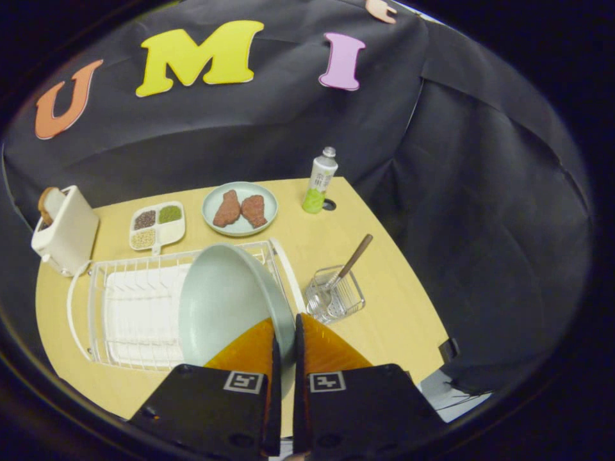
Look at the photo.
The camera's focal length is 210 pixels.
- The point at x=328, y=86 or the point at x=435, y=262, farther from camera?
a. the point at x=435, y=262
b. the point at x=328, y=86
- a.
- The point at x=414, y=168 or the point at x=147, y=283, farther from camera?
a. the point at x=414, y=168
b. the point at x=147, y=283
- a.
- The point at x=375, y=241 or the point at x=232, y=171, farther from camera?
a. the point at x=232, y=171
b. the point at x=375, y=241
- a.
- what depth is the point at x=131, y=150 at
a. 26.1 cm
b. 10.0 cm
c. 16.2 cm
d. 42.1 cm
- d.
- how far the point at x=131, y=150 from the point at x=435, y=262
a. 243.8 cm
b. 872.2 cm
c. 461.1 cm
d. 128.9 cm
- d.
